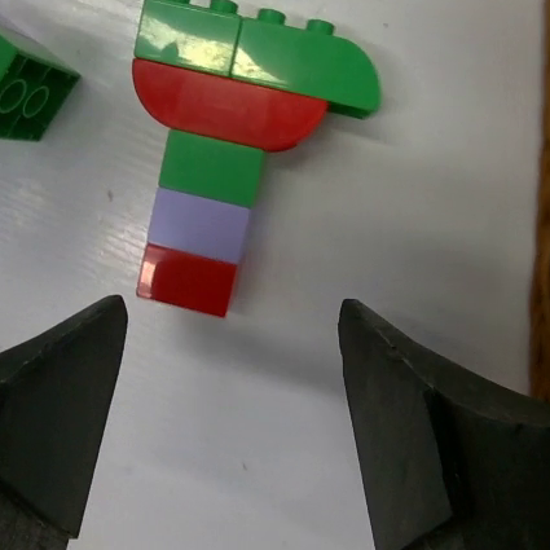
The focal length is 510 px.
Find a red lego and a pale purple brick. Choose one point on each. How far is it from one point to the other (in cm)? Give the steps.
Red lego: at (219, 108), depth ≈ 15.9 cm
Pale purple brick: at (207, 228), depth ≈ 16.6 cm
Offset across the image ≈ 3.8 cm
Depth offset = 16.6 − 15.9 = 0.7 cm
Total distance = √(offset across the image² + depth offset²) = √(3.8² + 0.7²) = 3.9 cm
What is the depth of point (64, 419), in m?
0.104
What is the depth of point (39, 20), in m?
0.191
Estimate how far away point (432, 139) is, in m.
0.186
